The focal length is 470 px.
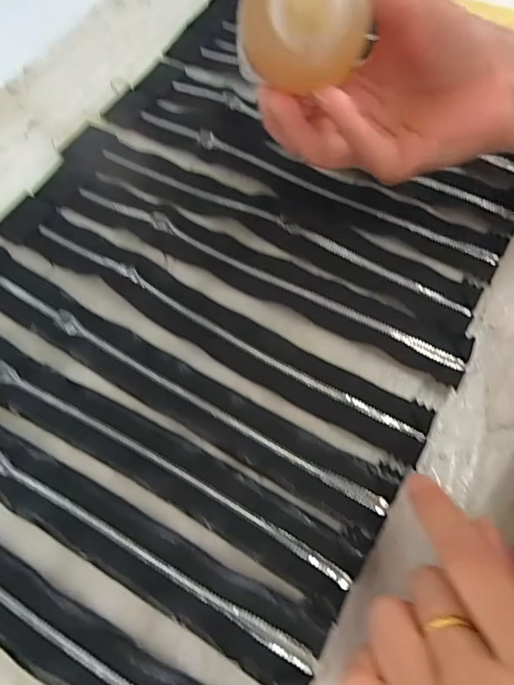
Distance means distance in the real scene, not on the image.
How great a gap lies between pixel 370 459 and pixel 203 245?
163mm

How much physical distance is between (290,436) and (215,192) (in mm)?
172

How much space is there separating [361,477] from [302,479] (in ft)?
0.097

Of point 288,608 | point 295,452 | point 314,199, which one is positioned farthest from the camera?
point 314,199

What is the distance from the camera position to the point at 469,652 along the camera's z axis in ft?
0.498

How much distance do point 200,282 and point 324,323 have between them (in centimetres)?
7.9

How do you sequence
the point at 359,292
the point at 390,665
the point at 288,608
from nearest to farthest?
the point at 390,665 → the point at 288,608 → the point at 359,292

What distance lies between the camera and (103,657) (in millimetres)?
204

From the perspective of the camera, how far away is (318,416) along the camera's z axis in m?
0.247

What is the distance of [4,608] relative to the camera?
0.701 ft

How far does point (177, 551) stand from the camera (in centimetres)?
22.2

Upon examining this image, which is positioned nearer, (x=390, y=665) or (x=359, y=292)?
(x=390, y=665)

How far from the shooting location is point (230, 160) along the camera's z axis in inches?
12.81

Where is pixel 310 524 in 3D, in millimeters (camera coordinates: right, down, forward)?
(26, 88, 224)

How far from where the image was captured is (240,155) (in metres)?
0.325

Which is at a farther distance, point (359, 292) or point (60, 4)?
point (60, 4)

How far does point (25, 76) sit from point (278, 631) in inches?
16.46

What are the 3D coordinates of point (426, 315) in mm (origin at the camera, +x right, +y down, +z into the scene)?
(97, -15, 266)

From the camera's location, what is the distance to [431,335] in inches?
10.29

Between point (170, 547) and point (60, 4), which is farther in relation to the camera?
point (60, 4)

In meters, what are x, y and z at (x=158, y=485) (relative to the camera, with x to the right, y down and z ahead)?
(-0.050, 0.072, 0.235)

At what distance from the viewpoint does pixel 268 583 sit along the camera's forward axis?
0.699 ft

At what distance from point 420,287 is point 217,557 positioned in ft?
0.608
